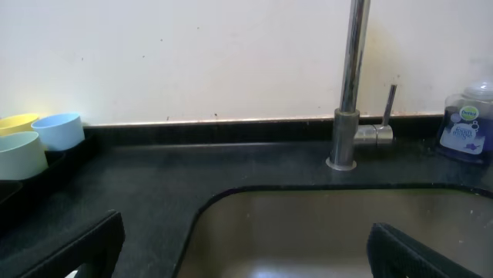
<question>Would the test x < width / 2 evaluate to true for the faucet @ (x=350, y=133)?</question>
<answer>No.</answer>
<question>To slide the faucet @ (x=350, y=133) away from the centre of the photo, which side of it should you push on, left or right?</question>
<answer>Left.</answer>
